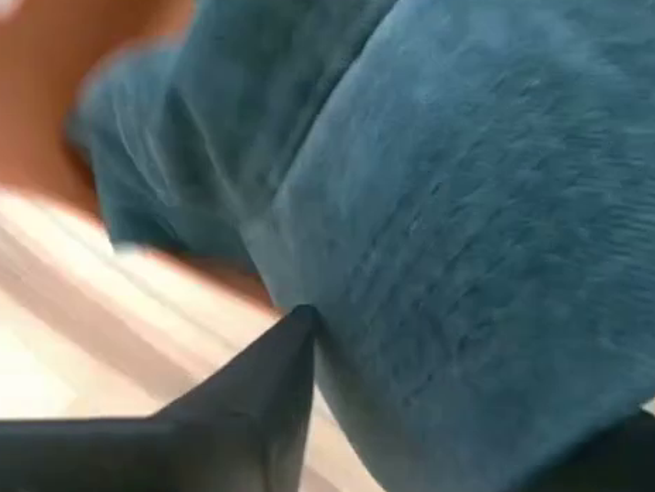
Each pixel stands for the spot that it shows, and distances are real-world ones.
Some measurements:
Kindly provide the distance between point (480, 330) and point (369, 308).
2 centimetres.

How far is point (226, 130) from me, looking through this camera?
12 centimetres.

How far off is point (452, 317) from point (163, 301)?
22 centimetres.

What is the depth value of point (452, 317)?
7 centimetres.

Quick one: depth of point (163, 301)?
26 centimetres.

does point (404, 284) exceed 20 centimetres in distance from the camera
No.

What's the straight distance from point (404, 284) over to point (69, 188)?
19 centimetres.

What's the range from the camera to point (480, 330)?
7 centimetres.

